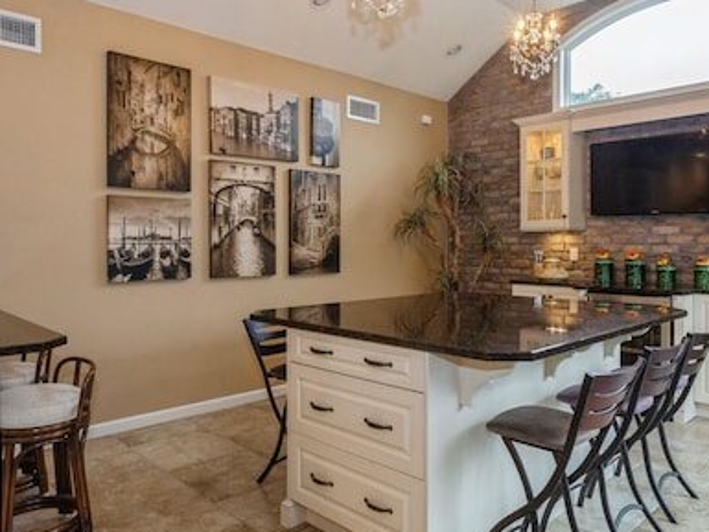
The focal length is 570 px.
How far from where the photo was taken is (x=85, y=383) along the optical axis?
2.54m

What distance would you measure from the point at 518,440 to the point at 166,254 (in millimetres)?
3070

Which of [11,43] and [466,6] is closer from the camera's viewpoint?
[11,43]

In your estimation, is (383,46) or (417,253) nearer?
(383,46)

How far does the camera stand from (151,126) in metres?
4.18

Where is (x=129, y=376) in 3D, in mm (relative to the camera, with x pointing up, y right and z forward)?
(-791, -1613, 4199)

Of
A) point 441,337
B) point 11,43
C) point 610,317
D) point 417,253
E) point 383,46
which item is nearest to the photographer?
point 441,337

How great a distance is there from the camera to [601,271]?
16.7ft

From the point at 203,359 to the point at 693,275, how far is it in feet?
13.6

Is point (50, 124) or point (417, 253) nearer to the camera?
point (50, 124)

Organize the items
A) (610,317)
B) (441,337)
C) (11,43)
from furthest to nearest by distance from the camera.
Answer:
(11,43), (610,317), (441,337)

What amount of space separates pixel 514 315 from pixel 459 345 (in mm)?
891

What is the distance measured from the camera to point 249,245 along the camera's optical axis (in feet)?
15.8

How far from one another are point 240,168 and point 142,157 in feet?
2.65

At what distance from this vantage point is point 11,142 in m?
3.64

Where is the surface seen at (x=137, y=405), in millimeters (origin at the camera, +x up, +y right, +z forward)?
(-1012, -1573, 4241)

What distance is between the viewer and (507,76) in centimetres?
602

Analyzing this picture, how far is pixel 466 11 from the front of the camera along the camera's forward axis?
535cm

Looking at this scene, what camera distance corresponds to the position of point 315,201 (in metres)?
5.27

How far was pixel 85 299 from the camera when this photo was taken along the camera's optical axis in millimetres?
3975

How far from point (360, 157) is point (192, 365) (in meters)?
2.56

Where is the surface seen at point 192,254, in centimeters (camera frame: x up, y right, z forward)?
(9, -125, 446)

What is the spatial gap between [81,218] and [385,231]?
299cm
